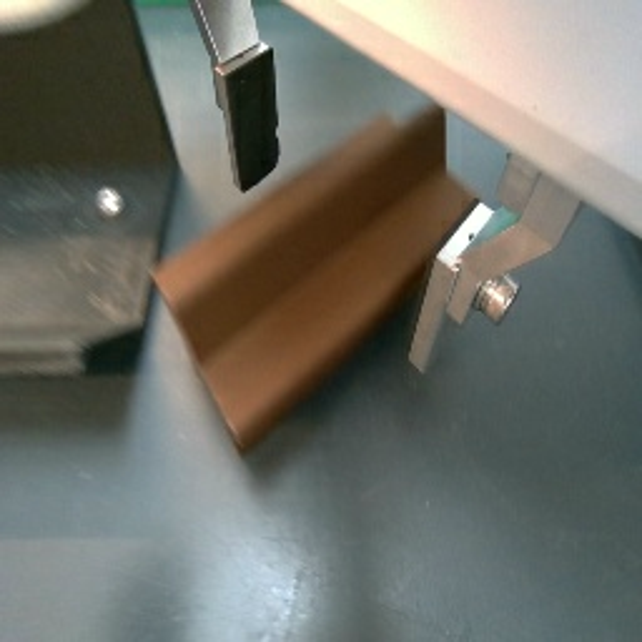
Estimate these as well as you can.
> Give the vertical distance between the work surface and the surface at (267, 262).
approximately 1.7 inches
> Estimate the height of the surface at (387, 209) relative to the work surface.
approximately 1.4 inches
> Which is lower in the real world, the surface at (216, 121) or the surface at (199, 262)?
the surface at (216, 121)
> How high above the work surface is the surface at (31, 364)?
approximately 1.4 inches
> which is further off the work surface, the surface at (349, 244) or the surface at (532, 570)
the surface at (349, 244)
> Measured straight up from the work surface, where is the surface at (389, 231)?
approximately 1.4 inches
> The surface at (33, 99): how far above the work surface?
approximately 1.4 inches
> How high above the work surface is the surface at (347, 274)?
approximately 1.3 inches
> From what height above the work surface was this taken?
approximately 5.1 inches
